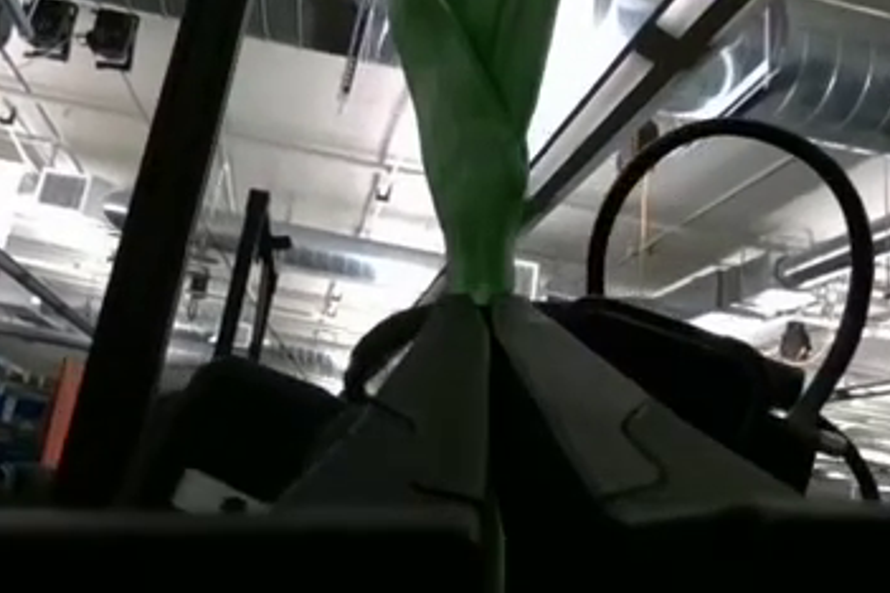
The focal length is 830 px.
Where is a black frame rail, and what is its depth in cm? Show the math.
Pixel: (211, 41)
Opposite edges: (153, 118), (217, 135)
Span in pixels = sqrt((217 - 153)^2 + (135 - 118)^2) = 66 px
True span ≈ 3.9 cm
Distance from the camera = focal length * true span / span in pixels = 830 * 3.9 / 66 = 49.0 cm
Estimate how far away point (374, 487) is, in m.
0.060
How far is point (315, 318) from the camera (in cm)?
510.8
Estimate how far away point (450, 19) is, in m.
0.115
